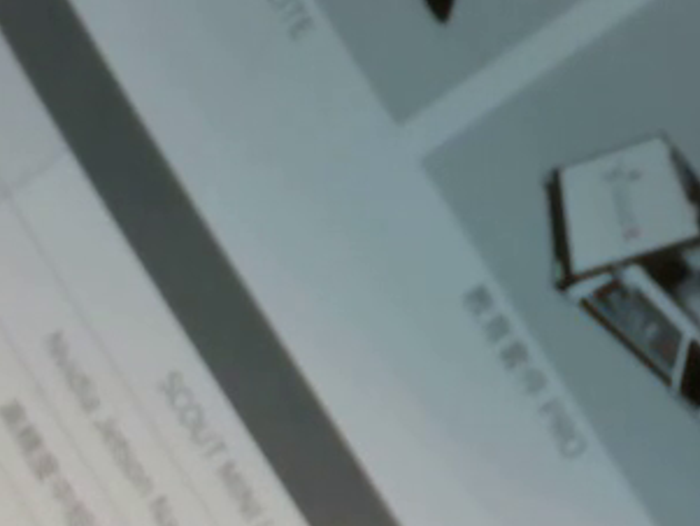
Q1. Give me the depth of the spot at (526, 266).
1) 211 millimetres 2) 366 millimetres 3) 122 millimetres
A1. 3

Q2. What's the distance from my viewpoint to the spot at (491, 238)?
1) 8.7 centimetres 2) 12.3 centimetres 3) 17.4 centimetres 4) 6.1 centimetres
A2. 2

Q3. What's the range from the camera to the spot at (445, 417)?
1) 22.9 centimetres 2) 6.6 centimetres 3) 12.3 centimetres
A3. 3

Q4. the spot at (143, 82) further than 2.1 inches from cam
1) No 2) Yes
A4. 2

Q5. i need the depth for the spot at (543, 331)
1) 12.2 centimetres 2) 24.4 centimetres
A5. 1

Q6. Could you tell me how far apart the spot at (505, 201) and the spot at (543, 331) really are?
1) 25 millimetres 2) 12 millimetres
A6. 2

